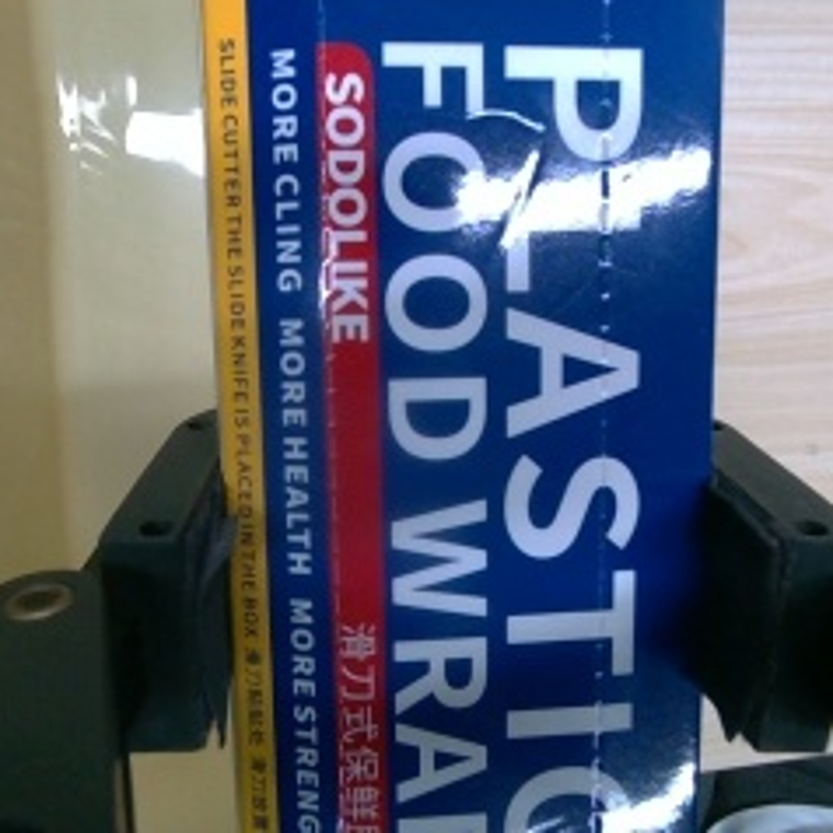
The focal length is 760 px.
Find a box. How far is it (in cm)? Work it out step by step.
Pixel: (460, 145)
Edges: (222, 413), (708, 413)
Size in pixels = 708 - 222 = 486 px
Actual size ~ 5.3 cm
Distance = focal length * actual size / size in pixels = 760 * 5.3 / 486 = 8.3 cm
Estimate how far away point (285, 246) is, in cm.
7.9
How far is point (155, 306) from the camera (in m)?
0.277
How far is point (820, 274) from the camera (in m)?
0.310
